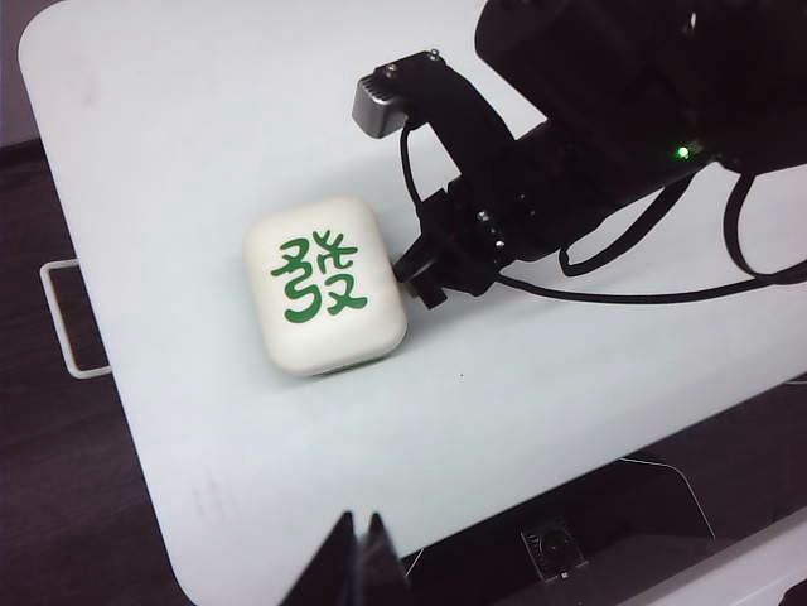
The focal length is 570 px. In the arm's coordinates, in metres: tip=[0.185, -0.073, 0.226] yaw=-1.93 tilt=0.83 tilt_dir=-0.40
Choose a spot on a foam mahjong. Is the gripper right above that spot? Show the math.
Foam mahjong: at (327, 289)
Spot straight below the gripper: (372, 504)
Error right in the image ≈ -0.032 m
Error up in the image ≈ 0.120 m
Image right, in the arm's axes = (cos(yaw), sin(yaw)) = (cos(-1.93), sin(-1.93)) = (-0.352, -0.936)
Image up, in the arm's axes = (-sin(yaw), cos(yaw)) = (0.936, -0.352)
Move = error right × image right + error up × image up = -0.032 × (-0.352, -0.936) + 0.120 × (0.936, -0.352) = (0.124, -0.012) m
Target = tip + move = (0.185, -0.073) + (0.124, -0.012) = (0.309, -0.085) m
Distance to move = √(0.124² + (-0.012)²) = 0.125 m
Lined up (within 0.02 m)? 0.125 ≥ 0.02, so no
